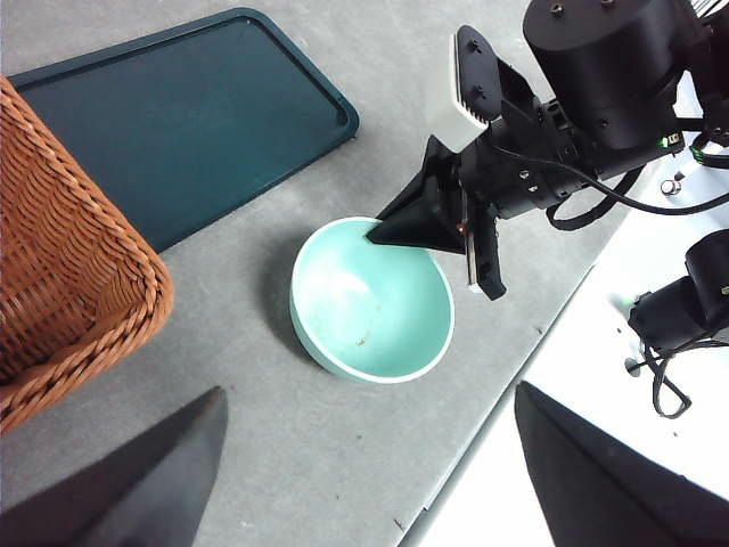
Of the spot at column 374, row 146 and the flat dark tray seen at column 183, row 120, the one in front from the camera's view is the flat dark tray seen at column 183, row 120.
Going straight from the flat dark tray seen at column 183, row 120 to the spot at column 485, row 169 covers 24.5 cm.
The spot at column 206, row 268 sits 36.7 cm from the camera.
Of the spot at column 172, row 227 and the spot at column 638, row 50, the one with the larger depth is the spot at column 172, row 227.
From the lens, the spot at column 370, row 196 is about 46.2 cm away.
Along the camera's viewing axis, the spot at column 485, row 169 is 31.5 cm out.
